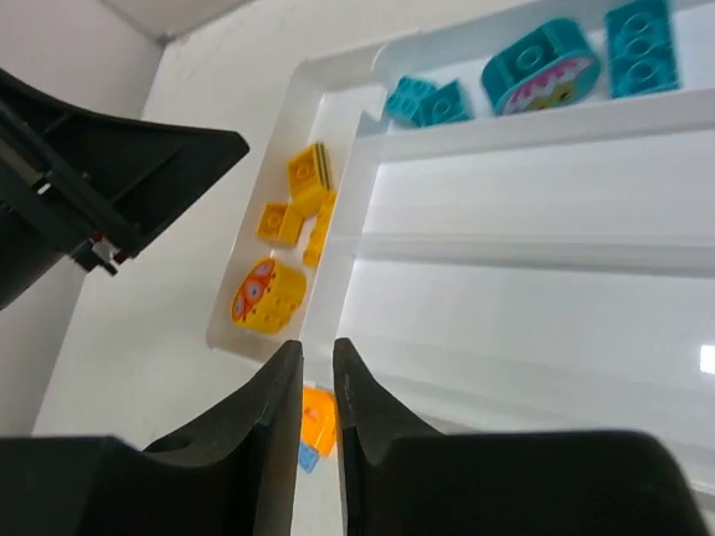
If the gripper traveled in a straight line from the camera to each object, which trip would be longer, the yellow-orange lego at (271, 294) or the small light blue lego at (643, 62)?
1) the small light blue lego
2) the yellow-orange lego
2

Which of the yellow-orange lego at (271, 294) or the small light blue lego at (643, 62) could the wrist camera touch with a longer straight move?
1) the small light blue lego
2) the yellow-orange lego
2

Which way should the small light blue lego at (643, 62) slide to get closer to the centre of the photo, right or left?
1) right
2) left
2

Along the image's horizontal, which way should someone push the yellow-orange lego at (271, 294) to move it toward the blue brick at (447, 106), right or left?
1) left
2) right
2

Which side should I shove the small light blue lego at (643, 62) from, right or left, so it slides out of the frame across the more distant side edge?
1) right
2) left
1

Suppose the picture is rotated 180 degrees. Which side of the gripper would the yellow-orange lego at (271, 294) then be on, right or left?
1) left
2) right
2

